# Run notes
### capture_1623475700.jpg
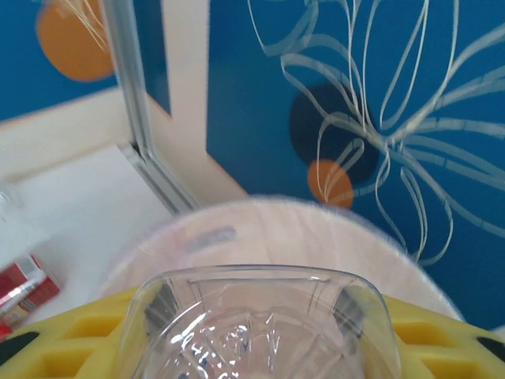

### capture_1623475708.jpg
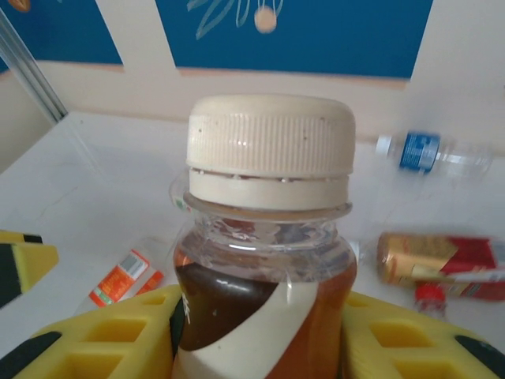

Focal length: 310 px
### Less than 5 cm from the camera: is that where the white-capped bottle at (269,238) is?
No

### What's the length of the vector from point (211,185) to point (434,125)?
56.3 cm

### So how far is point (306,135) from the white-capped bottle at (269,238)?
2.2 cm

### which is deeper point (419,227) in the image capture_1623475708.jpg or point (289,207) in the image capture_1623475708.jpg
Point (419,227) in the image capture_1623475708.jpg

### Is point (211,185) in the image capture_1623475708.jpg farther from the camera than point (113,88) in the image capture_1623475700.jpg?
No

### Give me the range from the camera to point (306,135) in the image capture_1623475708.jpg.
6.0 cm

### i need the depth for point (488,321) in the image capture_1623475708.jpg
35.7 cm

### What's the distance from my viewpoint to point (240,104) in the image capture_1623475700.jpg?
39.3 cm

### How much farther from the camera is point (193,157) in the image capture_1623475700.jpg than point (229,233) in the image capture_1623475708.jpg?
52.0 cm

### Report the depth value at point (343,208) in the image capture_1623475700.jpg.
33.3 cm

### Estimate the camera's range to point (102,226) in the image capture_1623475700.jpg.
55.9 cm

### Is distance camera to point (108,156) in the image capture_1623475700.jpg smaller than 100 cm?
Yes

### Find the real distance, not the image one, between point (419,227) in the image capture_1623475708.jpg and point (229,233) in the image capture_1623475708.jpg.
45.8 cm

